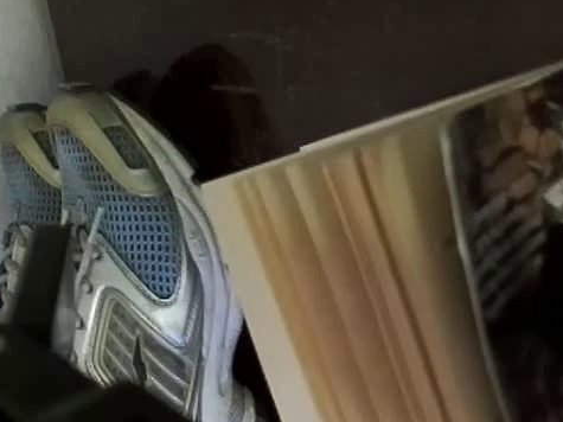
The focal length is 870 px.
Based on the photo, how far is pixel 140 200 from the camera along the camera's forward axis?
0.436 m

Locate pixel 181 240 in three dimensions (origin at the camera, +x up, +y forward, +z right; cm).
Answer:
(-1.5, 44.1, -5.1)

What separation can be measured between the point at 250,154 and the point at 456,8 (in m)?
0.156

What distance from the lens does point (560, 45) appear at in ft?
0.894

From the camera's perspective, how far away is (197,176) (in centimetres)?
44.7

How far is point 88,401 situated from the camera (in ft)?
0.314

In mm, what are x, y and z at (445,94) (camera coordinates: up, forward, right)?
(42, 316, 56)

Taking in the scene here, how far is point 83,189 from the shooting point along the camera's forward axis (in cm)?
45.4

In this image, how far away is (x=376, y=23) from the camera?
13.02 inches

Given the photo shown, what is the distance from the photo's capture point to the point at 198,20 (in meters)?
0.428

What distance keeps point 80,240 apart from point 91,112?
0.070 m

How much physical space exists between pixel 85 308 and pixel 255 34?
16.8 cm

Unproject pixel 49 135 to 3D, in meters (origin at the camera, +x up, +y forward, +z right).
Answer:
(0.042, 0.475, -0.131)

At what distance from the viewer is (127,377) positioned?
450 mm

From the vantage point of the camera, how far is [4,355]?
111 millimetres
